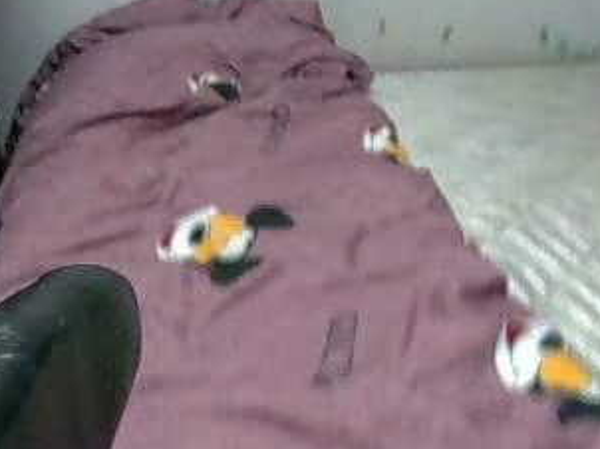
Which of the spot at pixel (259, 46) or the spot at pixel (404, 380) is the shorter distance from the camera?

the spot at pixel (404, 380)

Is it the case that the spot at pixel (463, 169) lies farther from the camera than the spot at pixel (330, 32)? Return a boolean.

false

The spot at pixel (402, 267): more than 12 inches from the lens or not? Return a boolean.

true

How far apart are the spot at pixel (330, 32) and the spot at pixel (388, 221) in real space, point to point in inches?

28.1 inches

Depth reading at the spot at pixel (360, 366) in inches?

21.5 inches

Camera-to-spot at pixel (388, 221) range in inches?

30.5 inches

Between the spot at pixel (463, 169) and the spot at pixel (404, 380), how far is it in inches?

18.9 inches

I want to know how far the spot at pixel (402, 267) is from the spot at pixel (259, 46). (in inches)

25.1 inches

